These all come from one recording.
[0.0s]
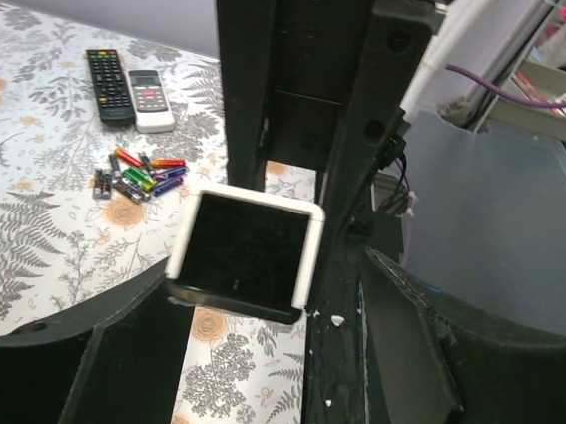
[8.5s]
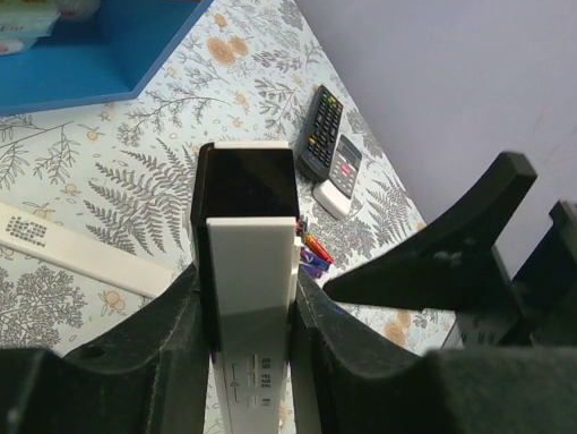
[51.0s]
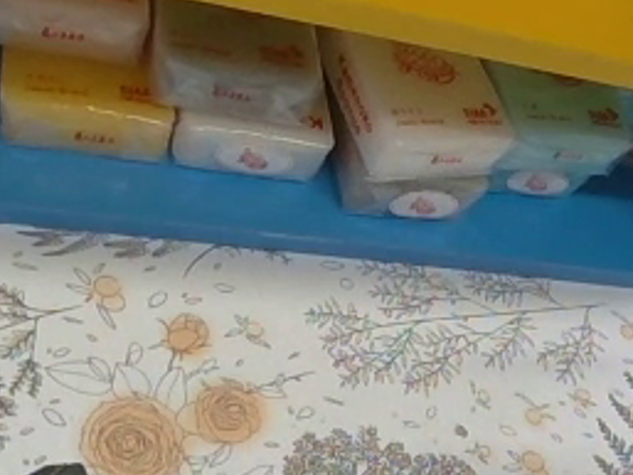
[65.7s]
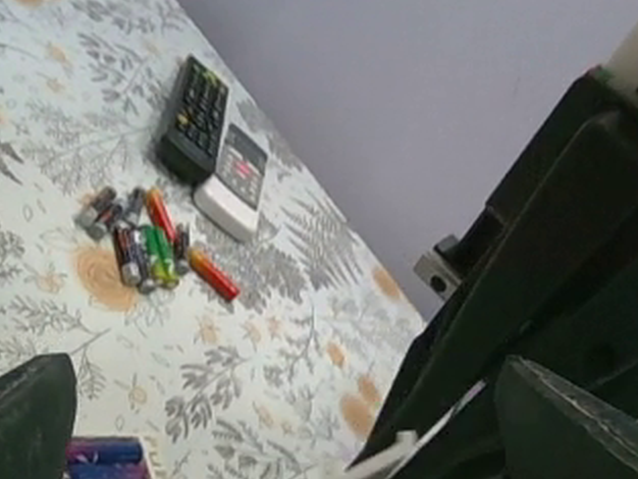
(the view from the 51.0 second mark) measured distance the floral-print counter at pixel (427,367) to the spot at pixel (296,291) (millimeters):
69
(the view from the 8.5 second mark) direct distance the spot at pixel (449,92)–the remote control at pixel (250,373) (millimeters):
660
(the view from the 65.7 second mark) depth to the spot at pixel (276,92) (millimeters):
851
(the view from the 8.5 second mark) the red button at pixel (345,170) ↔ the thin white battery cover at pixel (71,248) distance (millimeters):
369
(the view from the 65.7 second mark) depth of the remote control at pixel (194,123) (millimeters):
616
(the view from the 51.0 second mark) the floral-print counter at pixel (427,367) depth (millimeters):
438
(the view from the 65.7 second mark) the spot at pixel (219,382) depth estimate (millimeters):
480
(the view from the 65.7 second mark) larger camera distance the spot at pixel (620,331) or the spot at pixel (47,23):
spot at pixel (47,23)
